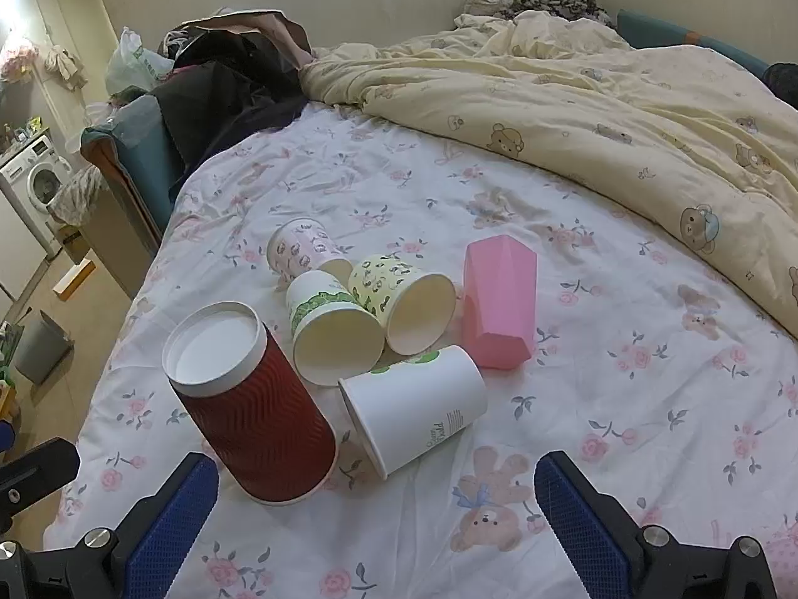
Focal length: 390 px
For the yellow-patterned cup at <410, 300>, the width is 5.6 cm.
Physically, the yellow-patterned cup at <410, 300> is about 8.4 cm in length.
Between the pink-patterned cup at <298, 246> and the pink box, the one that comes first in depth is the pink box.
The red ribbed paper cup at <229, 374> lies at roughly 17.5 cm from the camera.
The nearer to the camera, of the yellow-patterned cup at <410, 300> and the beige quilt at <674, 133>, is the yellow-patterned cup.
